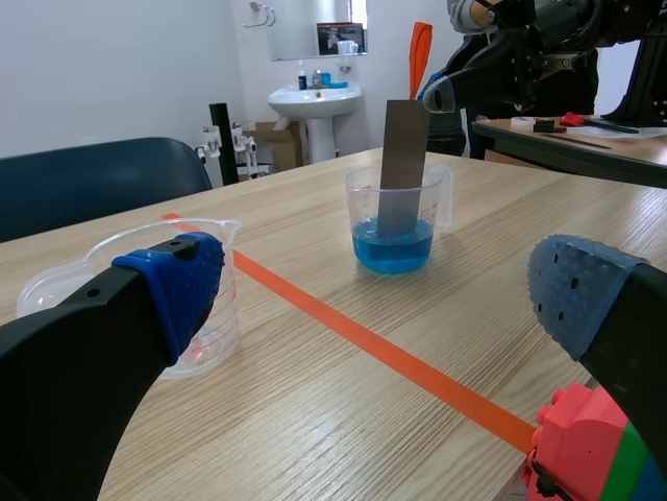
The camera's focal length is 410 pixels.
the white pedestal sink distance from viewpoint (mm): 2250
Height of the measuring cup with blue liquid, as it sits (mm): 84
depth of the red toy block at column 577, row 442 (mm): 174
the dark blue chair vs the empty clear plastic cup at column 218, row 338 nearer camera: empty clear plastic cup
